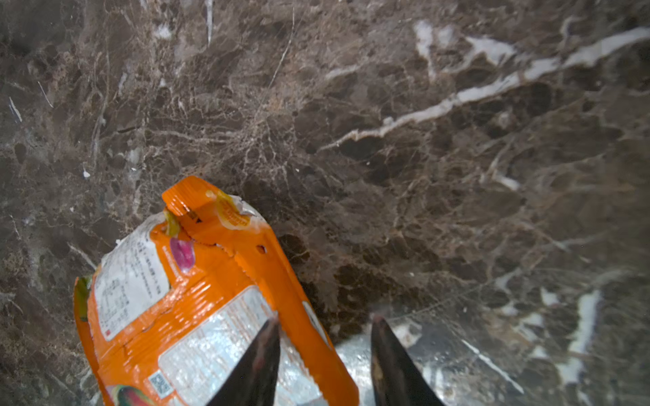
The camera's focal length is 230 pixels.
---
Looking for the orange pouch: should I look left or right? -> left
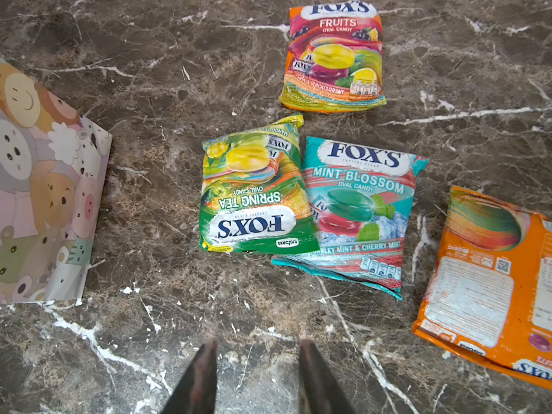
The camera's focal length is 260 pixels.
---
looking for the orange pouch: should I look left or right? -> right
